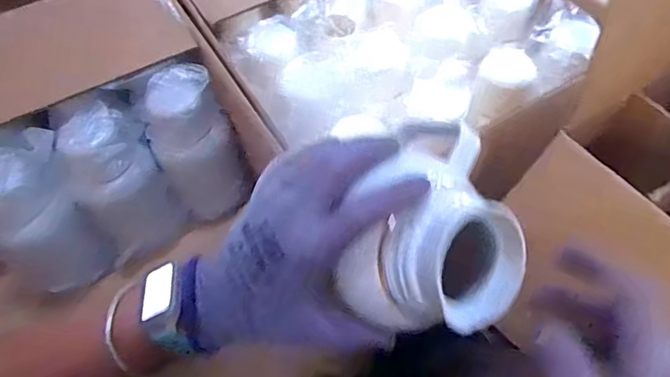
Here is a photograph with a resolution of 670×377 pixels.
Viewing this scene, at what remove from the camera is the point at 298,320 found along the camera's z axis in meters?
0.30

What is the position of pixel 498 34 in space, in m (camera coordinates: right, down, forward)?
(0.258, -0.242, 0.731)

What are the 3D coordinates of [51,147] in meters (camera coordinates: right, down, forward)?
(-0.391, -0.057, 0.640)

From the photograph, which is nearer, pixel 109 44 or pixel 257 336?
pixel 257 336

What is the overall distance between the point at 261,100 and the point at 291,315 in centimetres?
42.3

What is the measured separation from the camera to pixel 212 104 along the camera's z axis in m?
0.71

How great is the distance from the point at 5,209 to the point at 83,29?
0.45m

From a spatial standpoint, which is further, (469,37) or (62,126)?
(469,37)

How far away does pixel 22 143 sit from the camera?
0.62 metres

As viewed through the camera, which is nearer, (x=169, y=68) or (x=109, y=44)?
(x=169, y=68)

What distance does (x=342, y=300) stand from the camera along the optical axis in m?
0.30

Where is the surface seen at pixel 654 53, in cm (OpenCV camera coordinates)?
(36.3, -15.4, 52.7)

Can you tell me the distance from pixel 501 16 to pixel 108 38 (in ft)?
2.54

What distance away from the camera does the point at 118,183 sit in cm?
68.3

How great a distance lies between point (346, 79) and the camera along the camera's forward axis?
2.196 ft

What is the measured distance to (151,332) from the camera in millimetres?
290

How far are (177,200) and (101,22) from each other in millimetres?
433

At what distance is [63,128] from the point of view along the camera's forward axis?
25.14 inches

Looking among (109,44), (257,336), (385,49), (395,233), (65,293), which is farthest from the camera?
(109,44)

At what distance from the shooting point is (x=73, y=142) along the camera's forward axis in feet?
2.07

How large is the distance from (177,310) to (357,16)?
637mm

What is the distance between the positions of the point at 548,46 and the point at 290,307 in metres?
0.59

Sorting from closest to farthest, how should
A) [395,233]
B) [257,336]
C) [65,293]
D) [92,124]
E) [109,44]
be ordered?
[395,233], [257,336], [92,124], [65,293], [109,44]
